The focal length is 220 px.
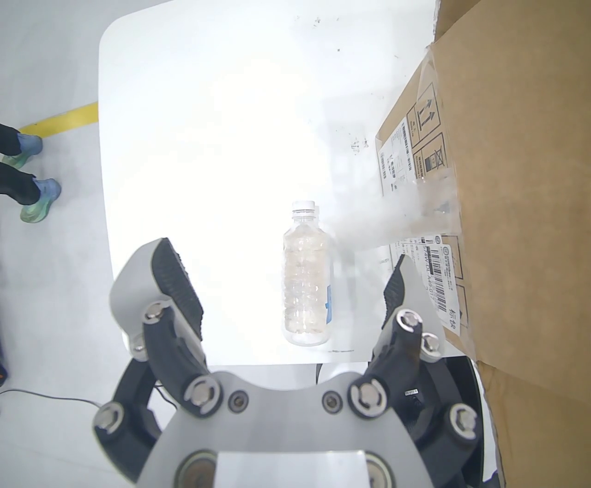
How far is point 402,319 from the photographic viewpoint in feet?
0.27

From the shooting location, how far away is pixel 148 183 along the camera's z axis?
338 millimetres

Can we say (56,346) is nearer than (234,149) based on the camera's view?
No

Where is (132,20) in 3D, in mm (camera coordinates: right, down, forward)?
(-257, -373, 325)

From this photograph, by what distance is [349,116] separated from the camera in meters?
0.30

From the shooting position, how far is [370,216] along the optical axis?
311mm

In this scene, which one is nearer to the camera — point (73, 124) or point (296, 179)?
point (296, 179)

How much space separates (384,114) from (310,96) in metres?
0.11

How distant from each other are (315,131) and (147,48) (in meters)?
0.30

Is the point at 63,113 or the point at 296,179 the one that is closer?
the point at 296,179

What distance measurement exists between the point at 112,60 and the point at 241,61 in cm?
22.4

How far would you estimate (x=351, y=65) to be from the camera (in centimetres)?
29.9

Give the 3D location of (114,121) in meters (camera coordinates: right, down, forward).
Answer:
(-0.280, -0.200, 0.337)

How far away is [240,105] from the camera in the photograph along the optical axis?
0.32 meters

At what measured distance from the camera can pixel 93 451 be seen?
1.08m

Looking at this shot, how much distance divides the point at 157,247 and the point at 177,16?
1.434 ft

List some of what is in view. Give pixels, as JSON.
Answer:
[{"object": "water bottle", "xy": [305, 277]}]

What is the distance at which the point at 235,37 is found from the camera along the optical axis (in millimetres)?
311
